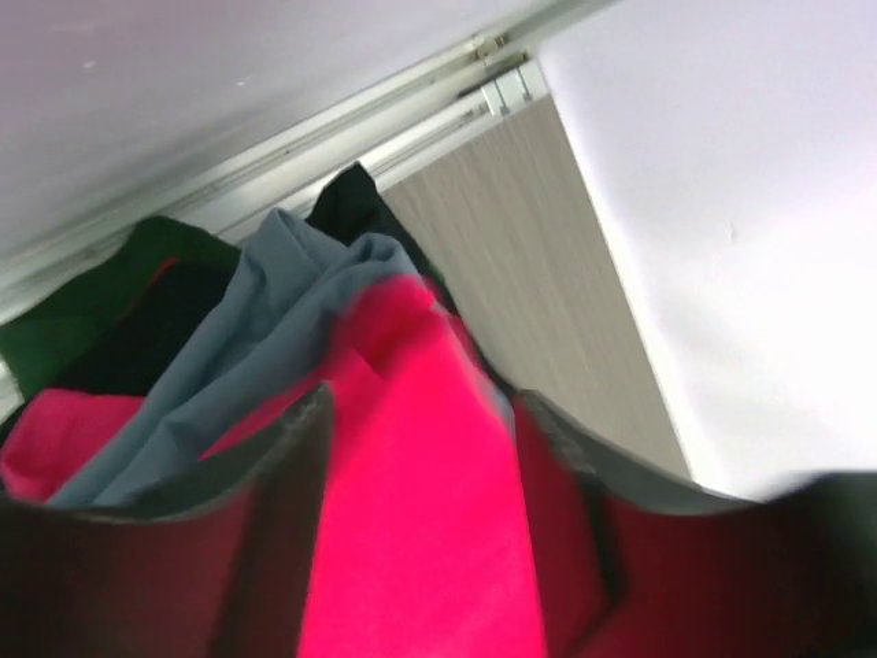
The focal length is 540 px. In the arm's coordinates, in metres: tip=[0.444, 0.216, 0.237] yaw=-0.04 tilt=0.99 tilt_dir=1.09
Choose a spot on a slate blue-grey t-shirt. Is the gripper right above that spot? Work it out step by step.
Slate blue-grey t-shirt: pixel (274, 309)
Going straight down, the gripper lands at: (357, 382)
Gap right in the picture ≈ -0.015 m
Gap up in the picture ≈ 0.026 m
Picture right, in the arm's axes = (cos(yaw), sin(yaw)) = (cos(-0.04), sin(-0.04)) = (0.999, -0.040)
Picture up, in the arm's axes = (-sin(yaw), cos(yaw)) = (0.040, 0.999)
Move = gap right × picture right + gap up × picture up = -0.015 × (0.999, -0.040) + 0.026 × (0.040, 0.999) = (-0.014, 0.027) m
Target = tip + move = (0.444, 0.216) + (-0.014, 0.027) = (0.430, 0.243) m
Distance to move = √((-0.014)² + 0.027²) = 0.030 m
Lined up (within 0.02 m)? 0.030 ≥ 0.02, so no
